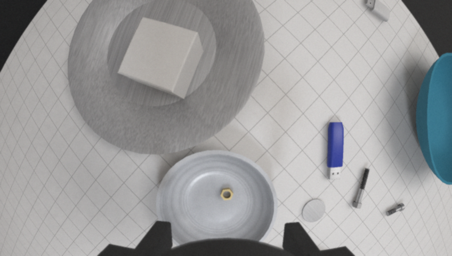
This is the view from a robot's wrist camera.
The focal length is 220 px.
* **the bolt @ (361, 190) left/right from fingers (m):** 0.135 to the right
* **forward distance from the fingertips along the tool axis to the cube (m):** 0.005
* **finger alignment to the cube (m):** 0.043 to the left, 0.118 up
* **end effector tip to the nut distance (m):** 0.053
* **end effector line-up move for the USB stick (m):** 0.098 to the right, 0.051 up
